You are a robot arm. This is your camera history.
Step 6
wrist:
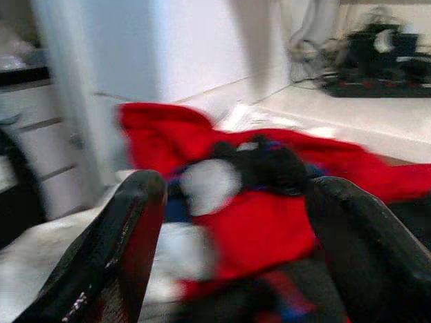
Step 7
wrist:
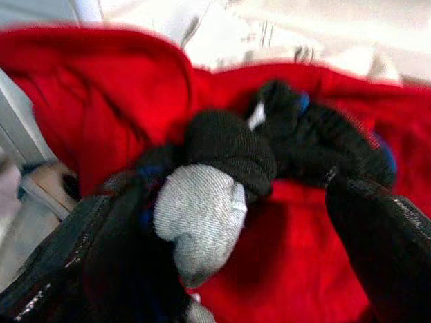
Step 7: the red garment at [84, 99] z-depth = 135 mm.
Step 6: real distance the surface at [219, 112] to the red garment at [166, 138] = 162 mm.
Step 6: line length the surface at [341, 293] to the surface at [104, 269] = 65 mm.
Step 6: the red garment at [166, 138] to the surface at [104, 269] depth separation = 197 mm.
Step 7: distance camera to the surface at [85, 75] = 130 mm.
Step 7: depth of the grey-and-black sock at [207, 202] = 84 mm.
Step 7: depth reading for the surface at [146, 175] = 97 mm.
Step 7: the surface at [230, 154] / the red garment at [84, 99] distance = 83 mm.
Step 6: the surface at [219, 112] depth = 400 mm.
